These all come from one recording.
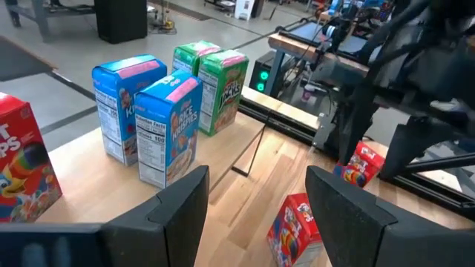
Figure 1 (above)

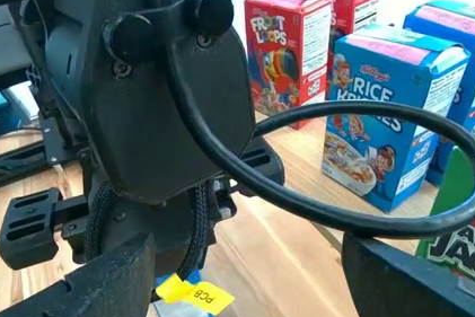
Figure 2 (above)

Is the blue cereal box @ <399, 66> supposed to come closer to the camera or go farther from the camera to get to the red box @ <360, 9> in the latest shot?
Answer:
farther
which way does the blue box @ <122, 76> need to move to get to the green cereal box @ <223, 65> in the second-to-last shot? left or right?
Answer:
right
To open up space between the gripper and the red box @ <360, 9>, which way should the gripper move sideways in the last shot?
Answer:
left
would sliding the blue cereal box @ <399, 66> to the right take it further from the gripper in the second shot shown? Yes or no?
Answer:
yes
